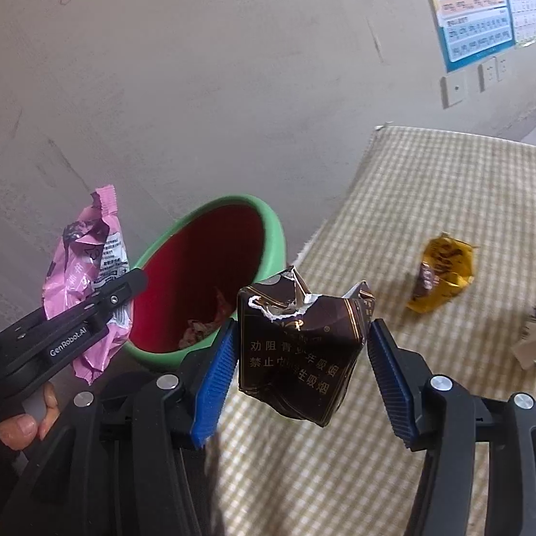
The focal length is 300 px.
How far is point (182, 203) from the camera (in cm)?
51.3
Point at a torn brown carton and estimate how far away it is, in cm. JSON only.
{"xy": [302, 338], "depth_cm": 10.4}
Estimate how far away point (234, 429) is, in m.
0.216
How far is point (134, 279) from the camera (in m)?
0.184
